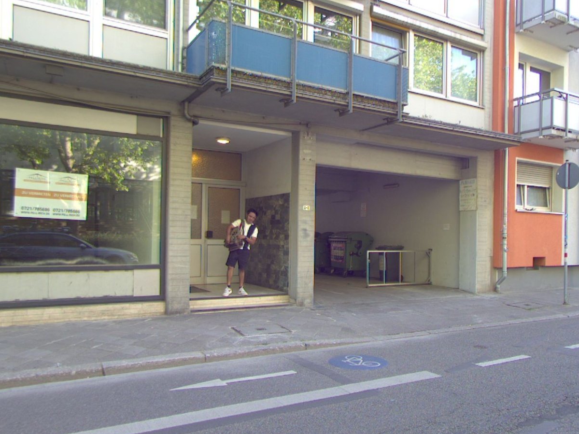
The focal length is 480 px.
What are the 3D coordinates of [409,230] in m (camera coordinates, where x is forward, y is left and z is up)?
(14.24, -3.60, -0.38)

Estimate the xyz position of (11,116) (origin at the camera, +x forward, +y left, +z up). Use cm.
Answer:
(716, 412, 144)

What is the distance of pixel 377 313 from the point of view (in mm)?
8823

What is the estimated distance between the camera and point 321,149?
10411 millimetres

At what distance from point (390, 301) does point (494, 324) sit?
86.9 inches

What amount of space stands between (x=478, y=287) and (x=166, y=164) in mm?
8366

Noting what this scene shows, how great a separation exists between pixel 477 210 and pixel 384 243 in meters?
3.03

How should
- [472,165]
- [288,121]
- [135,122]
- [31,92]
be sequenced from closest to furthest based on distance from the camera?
[31,92] → [135,122] → [288,121] → [472,165]

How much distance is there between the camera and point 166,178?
816 cm

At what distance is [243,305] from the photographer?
890 cm

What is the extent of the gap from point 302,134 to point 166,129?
8.93ft

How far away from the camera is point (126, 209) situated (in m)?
11.0

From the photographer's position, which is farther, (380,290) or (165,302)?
(380,290)

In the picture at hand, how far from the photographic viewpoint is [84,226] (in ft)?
60.9

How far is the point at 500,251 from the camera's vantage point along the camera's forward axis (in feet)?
39.4

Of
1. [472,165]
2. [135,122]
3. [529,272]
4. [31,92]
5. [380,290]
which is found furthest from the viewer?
[529,272]

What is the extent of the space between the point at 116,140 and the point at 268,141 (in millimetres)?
3311

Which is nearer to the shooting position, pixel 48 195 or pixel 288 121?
pixel 48 195

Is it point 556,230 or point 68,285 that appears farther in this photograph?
point 556,230

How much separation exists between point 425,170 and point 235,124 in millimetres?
5308

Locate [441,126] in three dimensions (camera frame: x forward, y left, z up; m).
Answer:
(10.18, -3.26, 1.85)

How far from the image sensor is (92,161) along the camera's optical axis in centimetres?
1147

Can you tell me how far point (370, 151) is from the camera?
36.4 ft
